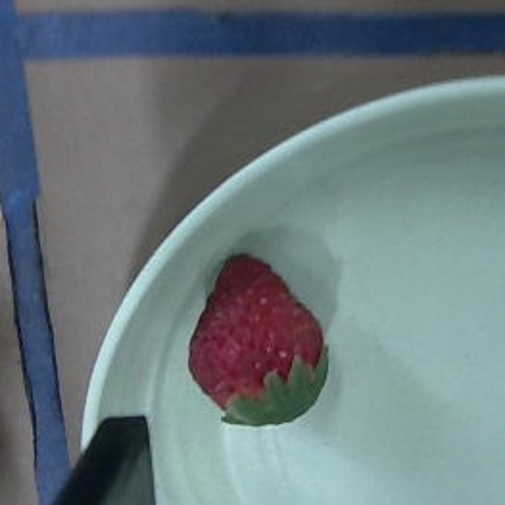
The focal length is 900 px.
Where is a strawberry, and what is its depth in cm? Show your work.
Position in the image: (256, 360)
Opposite edges: (207, 298), (306, 410)
Size in the image = √((306 − 207)² + (410 − 298)²) = 149 px
True size ≈ 3.4 cm
Depth = focal length × true size / size in the image = 900 × 3.4 / 149 = 20.5 cm
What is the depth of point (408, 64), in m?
0.201
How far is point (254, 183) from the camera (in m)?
0.187
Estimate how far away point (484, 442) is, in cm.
24.0
